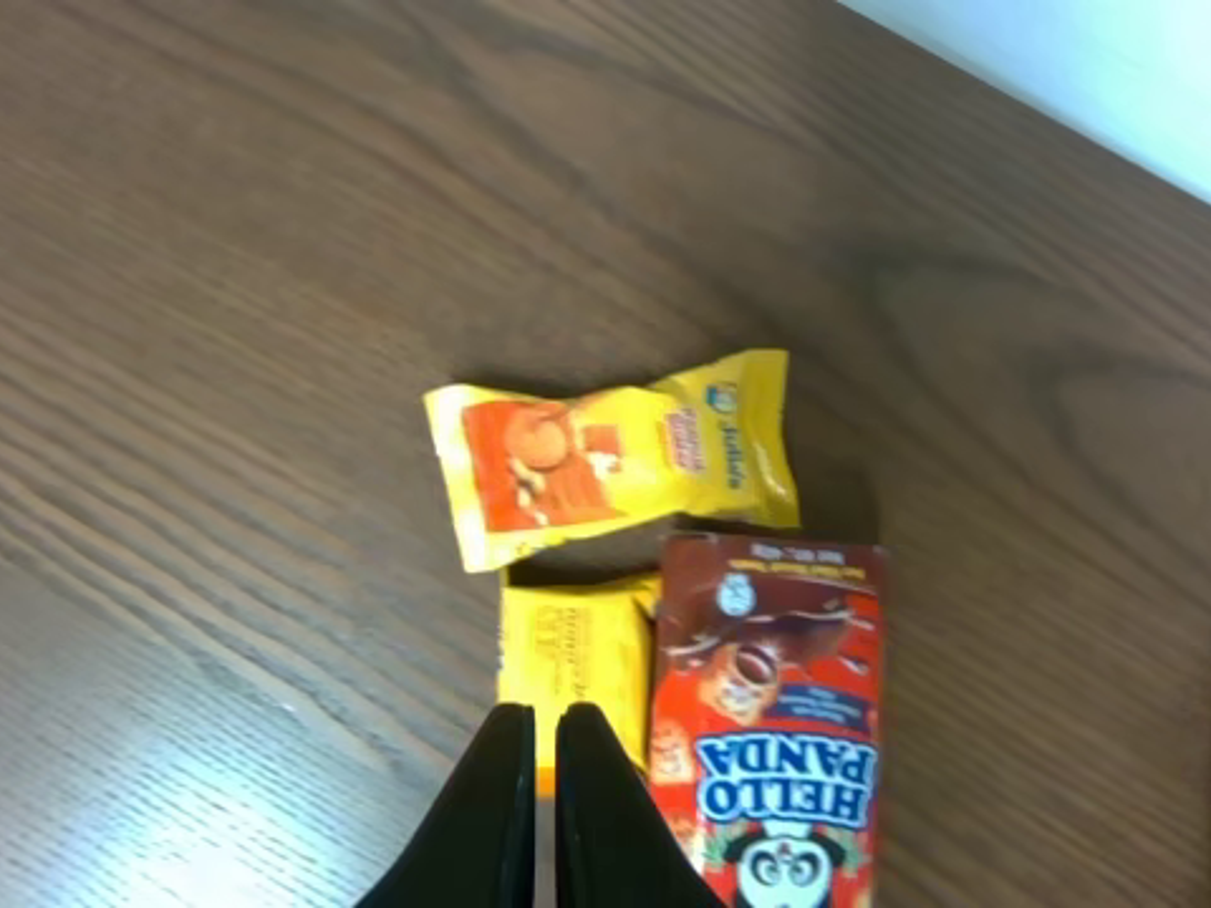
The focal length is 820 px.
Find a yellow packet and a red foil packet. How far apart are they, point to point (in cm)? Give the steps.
Yellow packet: at (576, 467), depth ~ 28.0 cm
Red foil packet: at (768, 715), depth ~ 26.1 cm
Difference across the image ~ 9.9 cm
Depth difference = 28.0 - 26.1 = 1.9 cm
Distance = sqrt(difference across the image**2 + depth difference**2) = sqrt(9.9**2 + 1.9**2) = 10.1 cm
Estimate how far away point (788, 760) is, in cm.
26.0
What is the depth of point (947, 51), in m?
0.338
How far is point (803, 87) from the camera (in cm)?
33.1
